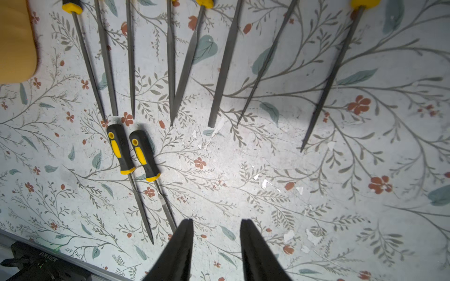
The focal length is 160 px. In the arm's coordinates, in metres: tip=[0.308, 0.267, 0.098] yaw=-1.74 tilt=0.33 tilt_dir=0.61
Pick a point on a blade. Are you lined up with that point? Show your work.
Blade: pixel (193, 44)
Going straight down, the gripper lands at: (237, 167)
Error right in the image ≈ -0.048 m
Error up in the image ≈ 0.120 m
Image right, in the arm's axes = (cos(yaw), sin(yaw)) = (cos(-1.74), sin(-1.74)) = (-0.168, -0.986)
Image up, in the arm's axes = (-sin(yaw), cos(yaw)) = (0.986, -0.168)
Move = error right × image right + error up × image up = -0.048 × (-0.168, -0.986) + 0.120 × (0.986, -0.168) = (0.126, 0.027) m
Target = tip + move = (0.308, 0.267) + (0.126, 0.027) = (0.434, 0.294) m
Length of the move = √(0.126² + 0.027²) = 0.129 m
Lined up (within 0.02 m)? 0.129 ≥ 0.02, so no
